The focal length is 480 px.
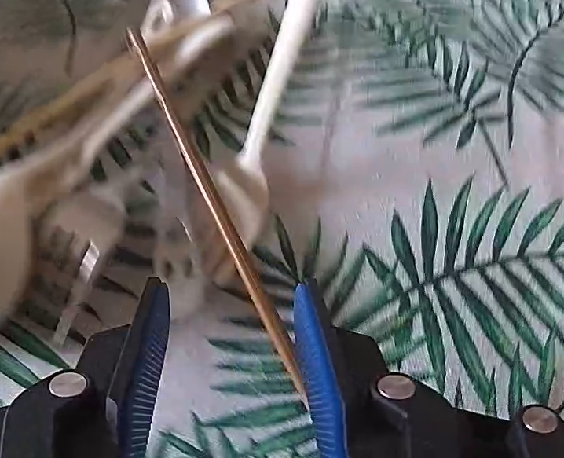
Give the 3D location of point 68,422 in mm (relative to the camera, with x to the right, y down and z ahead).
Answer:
(-35, 34, 71)

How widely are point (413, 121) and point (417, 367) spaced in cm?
10.5

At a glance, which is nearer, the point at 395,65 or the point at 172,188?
the point at 172,188

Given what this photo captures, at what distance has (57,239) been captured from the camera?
0.507 ft

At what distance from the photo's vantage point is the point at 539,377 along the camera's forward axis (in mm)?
155

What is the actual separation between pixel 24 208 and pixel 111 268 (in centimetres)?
3.8

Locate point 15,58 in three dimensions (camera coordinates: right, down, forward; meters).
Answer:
(-0.138, -0.087, 0.212)

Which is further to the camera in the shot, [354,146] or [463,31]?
[463,31]

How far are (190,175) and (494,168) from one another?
0.128 m

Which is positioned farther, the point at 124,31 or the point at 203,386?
the point at 124,31

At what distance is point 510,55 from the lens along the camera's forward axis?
0.227m

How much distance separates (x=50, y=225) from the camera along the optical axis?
155mm

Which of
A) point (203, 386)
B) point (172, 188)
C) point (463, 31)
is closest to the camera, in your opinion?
point (203, 386)

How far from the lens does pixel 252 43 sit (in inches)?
8.65

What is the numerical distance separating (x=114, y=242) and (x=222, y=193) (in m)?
0.047

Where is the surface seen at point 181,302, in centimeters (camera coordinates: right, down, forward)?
(-3.4, 2.5, 16.1)

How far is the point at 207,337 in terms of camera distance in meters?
0.158

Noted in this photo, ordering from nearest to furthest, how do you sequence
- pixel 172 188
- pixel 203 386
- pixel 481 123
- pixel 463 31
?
pixel 203 386, pixel 172 188, pixel 481 123, pixel 463 31

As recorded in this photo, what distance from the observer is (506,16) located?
24.2 centimetres

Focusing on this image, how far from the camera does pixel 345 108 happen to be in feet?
0.670

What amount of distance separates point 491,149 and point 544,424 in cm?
15.1

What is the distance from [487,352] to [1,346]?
0.568 ft

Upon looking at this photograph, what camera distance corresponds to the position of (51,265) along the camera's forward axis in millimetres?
155
